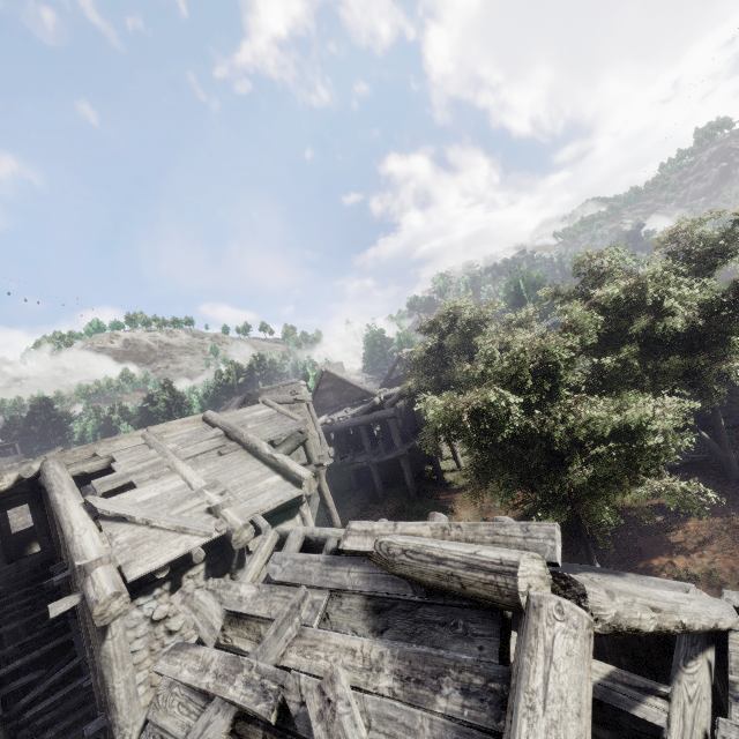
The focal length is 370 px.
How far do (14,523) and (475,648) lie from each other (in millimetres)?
43394

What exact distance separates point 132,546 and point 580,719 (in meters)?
8.55

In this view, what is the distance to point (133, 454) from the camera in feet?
37.1

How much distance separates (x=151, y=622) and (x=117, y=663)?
759 mm

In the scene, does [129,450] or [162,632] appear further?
[129,450]

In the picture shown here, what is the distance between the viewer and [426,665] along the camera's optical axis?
121 inches

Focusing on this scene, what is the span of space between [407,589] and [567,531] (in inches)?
481

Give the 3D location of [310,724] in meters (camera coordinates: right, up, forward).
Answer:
(-0.50, -3.01, 3.13)

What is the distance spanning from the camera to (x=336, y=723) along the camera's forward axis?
9.70 feet

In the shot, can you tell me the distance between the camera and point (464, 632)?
3.11 m

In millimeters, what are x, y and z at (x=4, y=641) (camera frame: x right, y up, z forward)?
(-12162, -9050, 12297)

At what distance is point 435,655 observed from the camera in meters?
3.09

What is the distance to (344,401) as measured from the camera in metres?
26.4

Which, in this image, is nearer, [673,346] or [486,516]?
[673,346]

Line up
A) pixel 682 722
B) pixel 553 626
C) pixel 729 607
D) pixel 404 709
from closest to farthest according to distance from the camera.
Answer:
pixel 553 626 → pixel 404 709 → pixel 682 722 → pixel 729 607

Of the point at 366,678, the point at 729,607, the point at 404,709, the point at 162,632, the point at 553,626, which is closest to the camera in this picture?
the point at 553,626

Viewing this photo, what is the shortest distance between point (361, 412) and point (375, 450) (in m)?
2.42

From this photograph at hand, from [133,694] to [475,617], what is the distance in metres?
7.57

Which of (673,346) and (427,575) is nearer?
(427,575)

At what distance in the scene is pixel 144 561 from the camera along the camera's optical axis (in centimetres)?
743

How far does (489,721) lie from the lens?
8.43 feet

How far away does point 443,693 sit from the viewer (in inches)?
112

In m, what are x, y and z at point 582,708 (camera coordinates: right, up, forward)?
(1.31, -2.09, 2.27)
